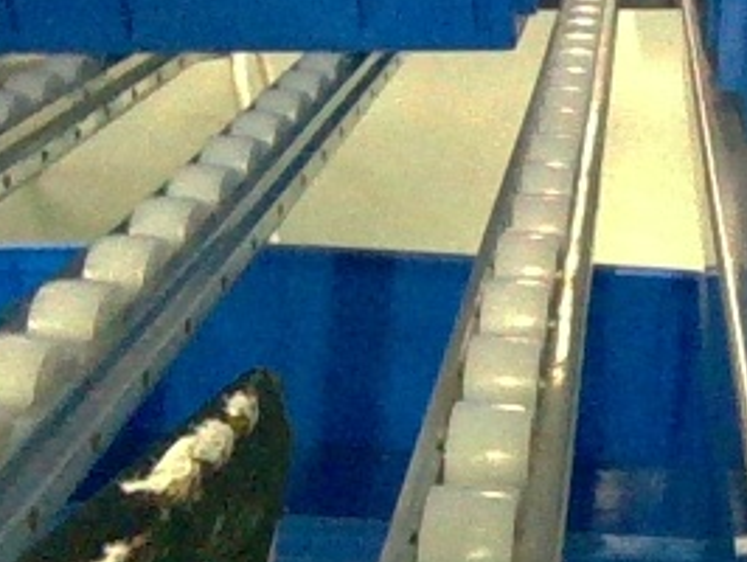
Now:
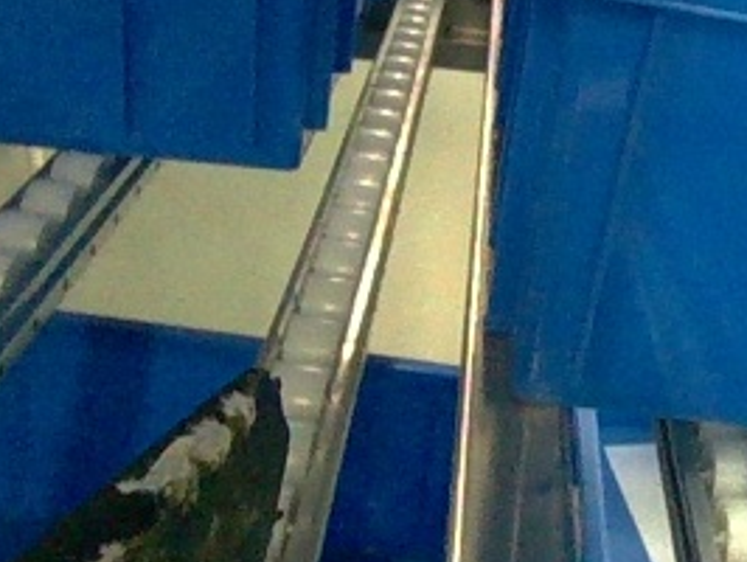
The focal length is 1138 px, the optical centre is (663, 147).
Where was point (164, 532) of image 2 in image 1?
on the gripper
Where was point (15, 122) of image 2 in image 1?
[262, 26]
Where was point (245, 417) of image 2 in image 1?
on the gripper
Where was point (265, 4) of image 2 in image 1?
out of view
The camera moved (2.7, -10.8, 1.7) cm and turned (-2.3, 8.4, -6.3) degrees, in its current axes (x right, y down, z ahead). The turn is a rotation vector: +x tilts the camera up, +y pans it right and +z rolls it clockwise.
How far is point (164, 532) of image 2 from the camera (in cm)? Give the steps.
Match in image 1: it moves with the camera, so can't triangulate
Depth by eye ≈ 7.8 cm
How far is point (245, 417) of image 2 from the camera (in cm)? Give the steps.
Match in image 1: it moves with the camera, so can't triangulate
Depth by eye ≈ 9.0 cm
